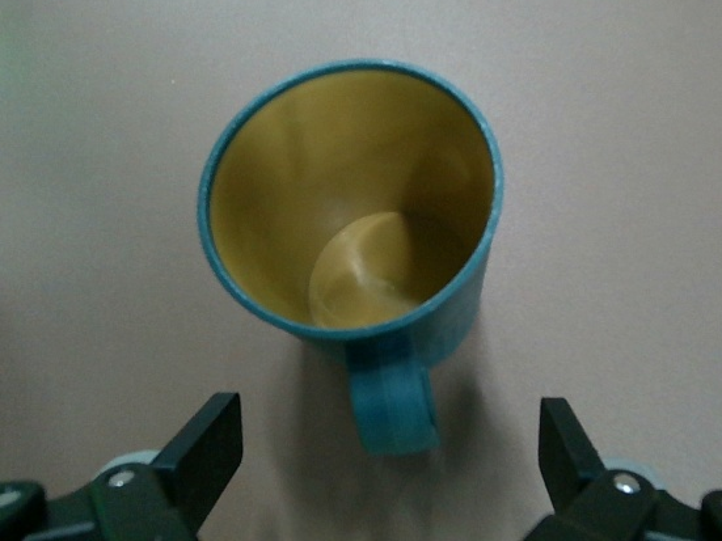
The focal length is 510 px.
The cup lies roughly 9.4 centimetres from the fingertips.
